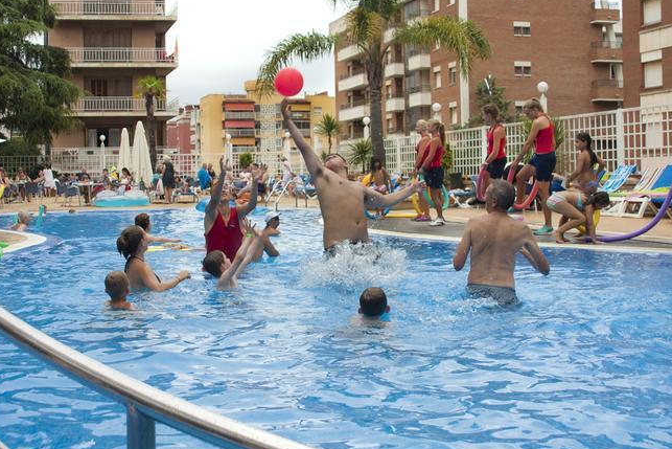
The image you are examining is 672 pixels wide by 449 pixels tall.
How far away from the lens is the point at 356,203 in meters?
8.36

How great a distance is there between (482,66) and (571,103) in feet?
24.3

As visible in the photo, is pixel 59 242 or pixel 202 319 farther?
pixel 59 242

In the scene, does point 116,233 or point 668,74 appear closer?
point 116,233

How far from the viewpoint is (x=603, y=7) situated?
55.7m

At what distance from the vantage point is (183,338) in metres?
6.31

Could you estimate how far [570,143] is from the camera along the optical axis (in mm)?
25436

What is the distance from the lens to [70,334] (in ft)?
21.1

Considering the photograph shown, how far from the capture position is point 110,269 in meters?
10.6

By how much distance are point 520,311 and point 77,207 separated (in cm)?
2217

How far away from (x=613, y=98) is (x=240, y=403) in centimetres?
5548

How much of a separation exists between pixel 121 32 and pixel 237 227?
147 ft

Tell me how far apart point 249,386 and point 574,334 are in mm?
2905

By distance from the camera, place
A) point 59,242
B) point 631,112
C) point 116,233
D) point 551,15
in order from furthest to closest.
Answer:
1. point 551,15
2. point 631,112
3. point 116,233
4. point 59,242

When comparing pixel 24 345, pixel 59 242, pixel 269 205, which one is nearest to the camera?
pixel 24 345

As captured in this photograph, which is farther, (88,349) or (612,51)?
(612,51)

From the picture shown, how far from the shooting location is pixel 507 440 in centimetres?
406

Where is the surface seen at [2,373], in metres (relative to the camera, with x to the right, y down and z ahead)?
(-2.21, 0.99, 5.03)

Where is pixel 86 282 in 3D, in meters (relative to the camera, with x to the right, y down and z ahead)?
(-3.07, 0.71, 9.34)

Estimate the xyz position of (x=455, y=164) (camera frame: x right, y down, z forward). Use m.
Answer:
(3.85, -1.95, 25.63)

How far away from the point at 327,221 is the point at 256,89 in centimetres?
1500

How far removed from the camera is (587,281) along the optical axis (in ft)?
29.5

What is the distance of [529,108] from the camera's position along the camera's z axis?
1160 centimetres
